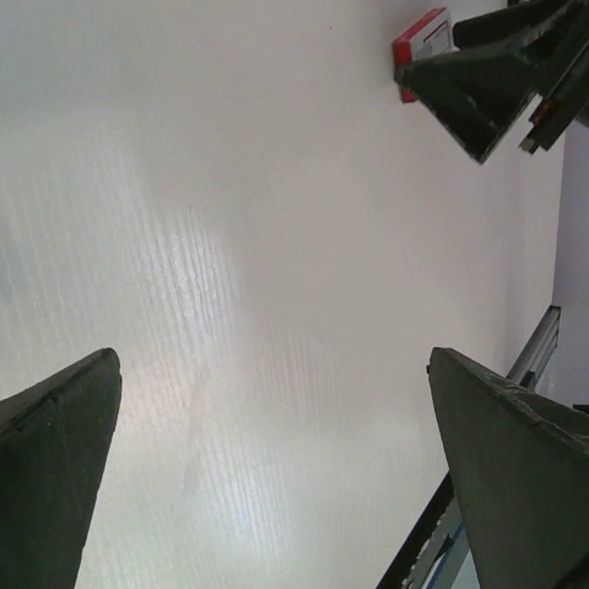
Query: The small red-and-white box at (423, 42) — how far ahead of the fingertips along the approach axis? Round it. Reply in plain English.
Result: 26 cm along the approach axis.
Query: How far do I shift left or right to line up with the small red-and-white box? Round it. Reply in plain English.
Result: Best guess: 10 cm to the right.
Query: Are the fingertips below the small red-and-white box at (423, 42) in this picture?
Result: Yes.
